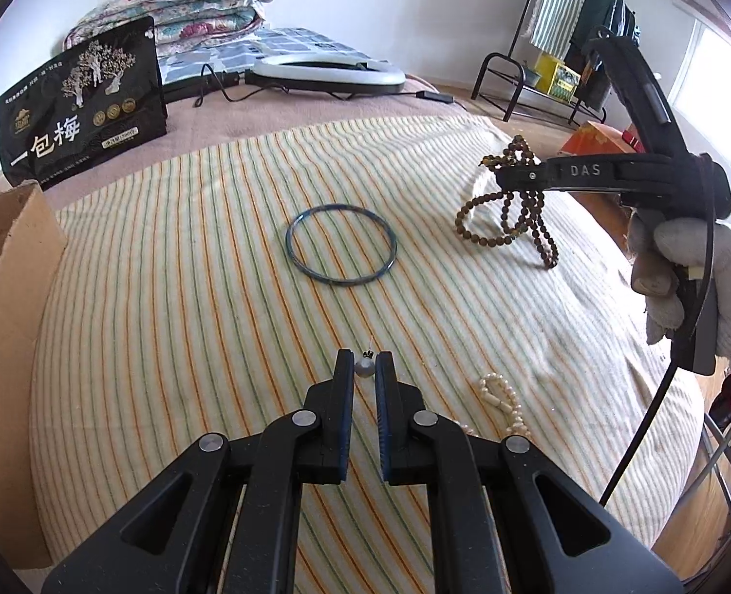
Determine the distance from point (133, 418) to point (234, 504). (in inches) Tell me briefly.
roughly 4 inches

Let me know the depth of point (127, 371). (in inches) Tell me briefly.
5 inches from the camera.

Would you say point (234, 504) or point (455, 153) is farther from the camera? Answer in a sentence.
It would be point (455, 153).

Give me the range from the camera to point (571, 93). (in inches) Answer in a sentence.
It's 55 inches away.

